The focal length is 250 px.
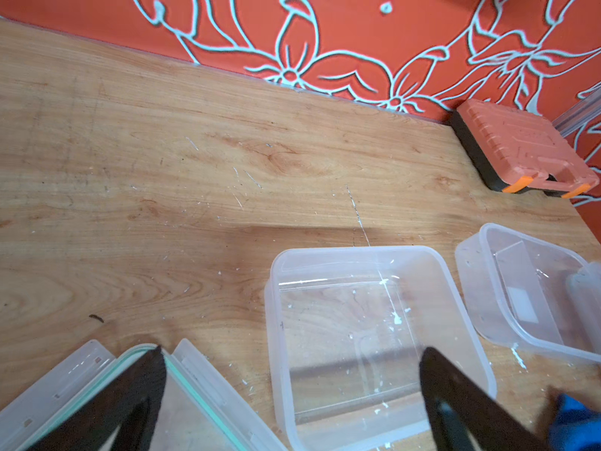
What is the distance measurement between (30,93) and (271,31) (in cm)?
32.1

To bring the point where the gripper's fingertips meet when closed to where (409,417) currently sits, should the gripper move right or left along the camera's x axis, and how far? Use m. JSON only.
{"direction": "right", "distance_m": 0.109}

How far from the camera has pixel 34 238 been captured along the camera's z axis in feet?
0.69

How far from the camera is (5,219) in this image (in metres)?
0.21

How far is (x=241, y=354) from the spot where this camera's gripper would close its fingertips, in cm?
15.4

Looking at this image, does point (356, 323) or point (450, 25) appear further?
point (450, 25)

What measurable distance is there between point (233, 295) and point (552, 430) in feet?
1.22

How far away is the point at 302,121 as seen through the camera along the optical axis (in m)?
0.40

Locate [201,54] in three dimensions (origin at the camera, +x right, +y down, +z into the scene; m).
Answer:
(-0.161, -0.261, 0.397)

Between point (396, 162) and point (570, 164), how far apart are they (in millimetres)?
386

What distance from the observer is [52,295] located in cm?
20.0

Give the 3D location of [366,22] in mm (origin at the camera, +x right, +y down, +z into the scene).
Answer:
(104, -301, 396)

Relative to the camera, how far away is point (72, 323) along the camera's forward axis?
0.646ft

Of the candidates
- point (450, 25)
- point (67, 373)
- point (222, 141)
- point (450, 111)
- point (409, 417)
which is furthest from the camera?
point (450, 111)

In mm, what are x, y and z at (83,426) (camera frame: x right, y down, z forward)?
(-53, 46, 61)

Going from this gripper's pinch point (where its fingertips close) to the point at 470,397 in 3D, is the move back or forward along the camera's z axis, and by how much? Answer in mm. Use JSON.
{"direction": "back", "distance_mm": 24}

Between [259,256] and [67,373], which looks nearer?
[67,373]

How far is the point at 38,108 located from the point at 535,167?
29.20 inches

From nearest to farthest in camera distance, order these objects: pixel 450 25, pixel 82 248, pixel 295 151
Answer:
pixel 82 248 → pixel 295 151 → pixel 450 25

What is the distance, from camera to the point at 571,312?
40.9 cm

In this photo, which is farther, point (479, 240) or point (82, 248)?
point (479, 240)

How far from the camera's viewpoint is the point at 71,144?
260mm

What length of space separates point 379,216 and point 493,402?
30.7cm

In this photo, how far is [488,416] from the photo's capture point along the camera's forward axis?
0.07 metres

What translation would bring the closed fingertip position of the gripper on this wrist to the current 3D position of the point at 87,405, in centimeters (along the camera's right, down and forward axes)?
(-5.3, -0.3, -3.0)

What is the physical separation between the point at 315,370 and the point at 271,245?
125 millimetres

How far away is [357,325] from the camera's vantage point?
0.28 meters
